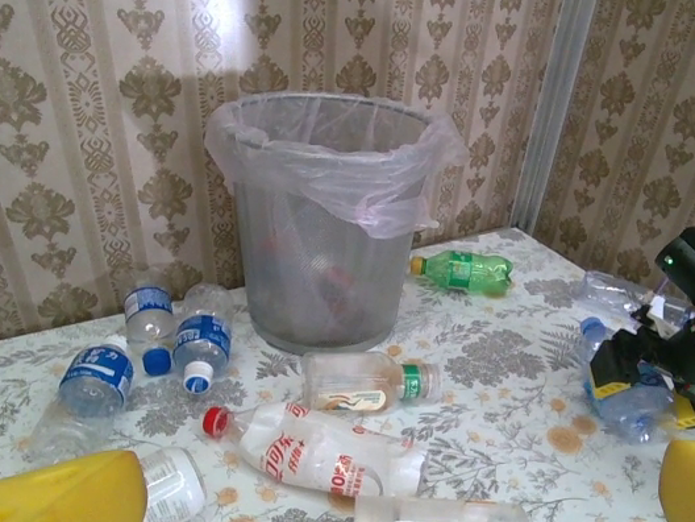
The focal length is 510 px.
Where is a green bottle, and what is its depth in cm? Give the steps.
Position in the image: (453, 269)
Opposite edges: (459, 288), (463, 252)
Span in the image = √((463 − 459)² + (288 − 252)²) = 36 px
Physical span ≈ 5.6 cm
Distance from the camera = focal length × physical span / span in the image = 510 × 5.6 / 36 = 79.3 cm
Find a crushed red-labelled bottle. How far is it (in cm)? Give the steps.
Position in the image: (303, 447)
Opposite edges: (300, 485), (322, 414)
Span in the image = √((322 − 300)² + (485 − 414)²) = 74 px
Physical span ≈ 7.0 cm
Distance from the camera = focal length × physical span / span in the image = 510 × 7.0 / 74 = 48.2 cm
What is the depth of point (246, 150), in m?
0.51
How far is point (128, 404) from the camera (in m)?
0.57
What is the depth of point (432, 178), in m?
0.59
